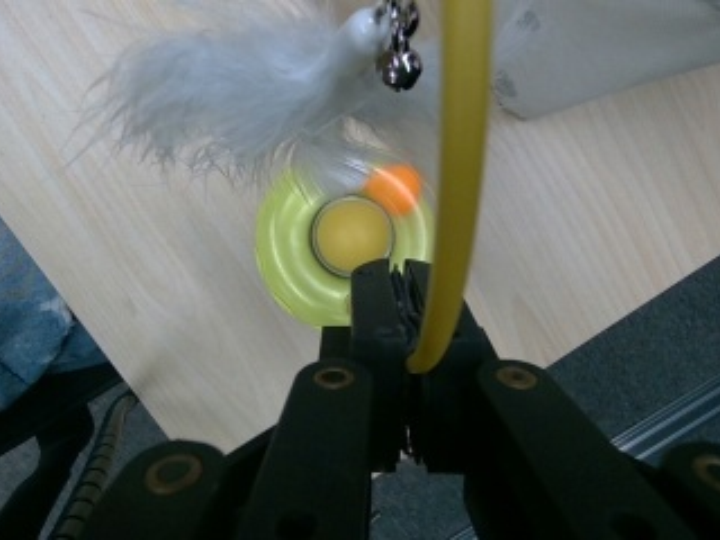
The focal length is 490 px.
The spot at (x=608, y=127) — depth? approx. 13.0 in
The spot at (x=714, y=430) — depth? approx. 42.8 in
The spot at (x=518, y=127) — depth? approx. 12.8 in
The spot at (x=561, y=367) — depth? approx. 40.6 in
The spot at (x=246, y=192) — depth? approx. 12.3 in
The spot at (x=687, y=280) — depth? approx. 40.4 in
